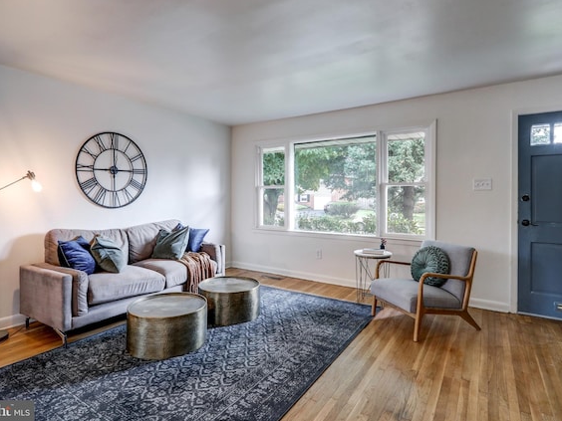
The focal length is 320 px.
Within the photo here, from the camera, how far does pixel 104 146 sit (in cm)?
381

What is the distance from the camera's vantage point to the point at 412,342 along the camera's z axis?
8.95 ft

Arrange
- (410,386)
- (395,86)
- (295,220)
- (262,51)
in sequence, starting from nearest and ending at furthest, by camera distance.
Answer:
(410,386) < (262,51) < (395,86) < (295,220)

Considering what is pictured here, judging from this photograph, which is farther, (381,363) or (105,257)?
(105,257)

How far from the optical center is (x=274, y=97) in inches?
156

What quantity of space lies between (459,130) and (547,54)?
1.06 m

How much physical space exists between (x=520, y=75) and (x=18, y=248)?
17.4 feet

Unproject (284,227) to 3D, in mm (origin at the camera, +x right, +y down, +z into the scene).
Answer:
(58, 272, 5125)

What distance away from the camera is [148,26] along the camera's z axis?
7.61ft

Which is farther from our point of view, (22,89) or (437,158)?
(437,158)

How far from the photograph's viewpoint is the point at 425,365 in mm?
2351

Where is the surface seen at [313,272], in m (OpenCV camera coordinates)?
(0.49, 0.93, 4.79)

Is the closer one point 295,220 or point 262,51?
point 262,51

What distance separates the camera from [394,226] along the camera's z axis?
422 cm

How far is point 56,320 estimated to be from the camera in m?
2.65

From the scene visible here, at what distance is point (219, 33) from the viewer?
2415mm

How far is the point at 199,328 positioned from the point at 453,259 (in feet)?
7.87

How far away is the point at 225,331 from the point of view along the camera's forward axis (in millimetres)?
2908

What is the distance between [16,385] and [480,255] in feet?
14.1

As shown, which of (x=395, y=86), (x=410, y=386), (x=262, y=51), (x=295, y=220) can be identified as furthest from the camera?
(x=295, y=220)

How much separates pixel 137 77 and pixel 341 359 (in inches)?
131

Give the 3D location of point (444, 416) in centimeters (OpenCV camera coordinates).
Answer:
(93, 117, 180)

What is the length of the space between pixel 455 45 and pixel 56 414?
147 inches
